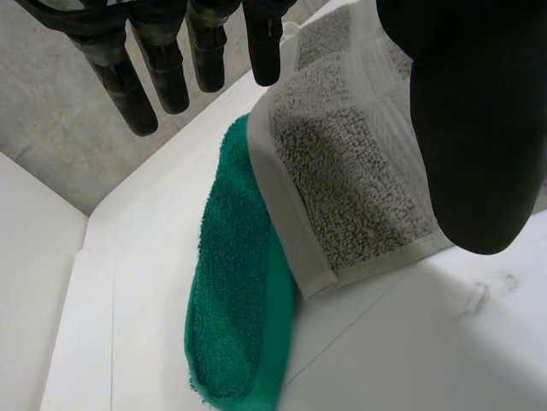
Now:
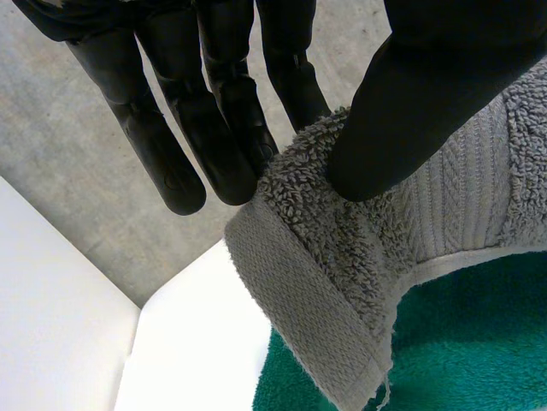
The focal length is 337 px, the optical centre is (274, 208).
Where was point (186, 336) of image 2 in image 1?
[137, 222]
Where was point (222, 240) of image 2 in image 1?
[172, 139]
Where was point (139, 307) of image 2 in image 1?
[87, 215]
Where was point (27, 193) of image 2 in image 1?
out of view
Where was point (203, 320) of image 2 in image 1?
[154, 206]
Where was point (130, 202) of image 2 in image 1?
[59, 98]
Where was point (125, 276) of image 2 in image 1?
[66, 183]
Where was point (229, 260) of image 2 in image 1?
[178, 154]
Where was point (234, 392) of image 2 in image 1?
[186, 249]
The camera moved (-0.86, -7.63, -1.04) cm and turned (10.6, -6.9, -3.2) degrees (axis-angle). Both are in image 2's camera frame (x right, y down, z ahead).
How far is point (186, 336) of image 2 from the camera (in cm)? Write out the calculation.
In image 1: (137, 222)
Lens distortion: small
Without the rotation = (137, 222) rotated by (-10.6, 6.9, 3.2) degrees = (178, 277)
Disparity in y = 277 − 336 = -59 px
Pixels from centre = 277 − 208 = 69 px
Depth = (focal length × move down − pixels from centre × move ahead) / disparity = (337 × (-7.63) − 69 × (-1.04)) / (-59) = (-2571.31 − (-71.76)) / (-59) = -2499.55 / (-59) = 42.4 cm
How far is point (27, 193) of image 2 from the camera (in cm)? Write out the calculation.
In image 1: out of view, so can't triangulate
Depth by eye ≈ 55.0 cm
